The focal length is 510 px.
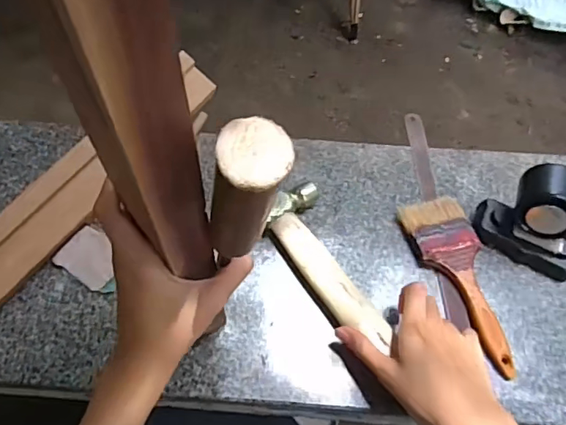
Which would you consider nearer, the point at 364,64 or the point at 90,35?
the point at 90,35

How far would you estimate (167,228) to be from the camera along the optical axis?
27.1cm

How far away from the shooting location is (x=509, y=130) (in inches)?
78.37

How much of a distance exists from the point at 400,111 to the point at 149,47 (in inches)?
76.19

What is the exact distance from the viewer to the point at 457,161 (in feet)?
2.068

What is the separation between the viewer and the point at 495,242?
0.598 metres

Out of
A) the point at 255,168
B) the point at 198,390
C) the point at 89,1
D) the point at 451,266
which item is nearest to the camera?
the point at 89,1

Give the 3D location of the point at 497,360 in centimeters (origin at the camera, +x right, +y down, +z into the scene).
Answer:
(20.0, 13.6, 51.7)

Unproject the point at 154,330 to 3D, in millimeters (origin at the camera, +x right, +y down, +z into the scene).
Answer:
(-84, 76, 337)

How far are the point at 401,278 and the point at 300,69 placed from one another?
1586mm

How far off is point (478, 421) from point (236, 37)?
1930 millimetres

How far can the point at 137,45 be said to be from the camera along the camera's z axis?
16.1cm

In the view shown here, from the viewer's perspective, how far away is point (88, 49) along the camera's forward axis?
147 millimetres

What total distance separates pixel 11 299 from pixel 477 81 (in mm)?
1930

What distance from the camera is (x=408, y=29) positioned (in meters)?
2.094

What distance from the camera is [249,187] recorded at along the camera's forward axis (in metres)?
0.225

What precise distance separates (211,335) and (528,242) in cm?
34.1

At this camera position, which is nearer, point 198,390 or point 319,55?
point 198,390

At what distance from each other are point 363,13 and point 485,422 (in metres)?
1.924

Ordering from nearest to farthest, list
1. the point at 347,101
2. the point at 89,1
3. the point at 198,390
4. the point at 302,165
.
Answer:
the point at 89,1
the point at 198,390
the point at 302,165
the point at 347,101

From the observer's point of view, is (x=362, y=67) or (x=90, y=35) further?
(x=362, y=67)

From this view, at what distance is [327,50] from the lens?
6.827 feet

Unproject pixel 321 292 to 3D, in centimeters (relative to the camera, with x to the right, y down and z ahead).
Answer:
(3.7, 7.7, 51.9)
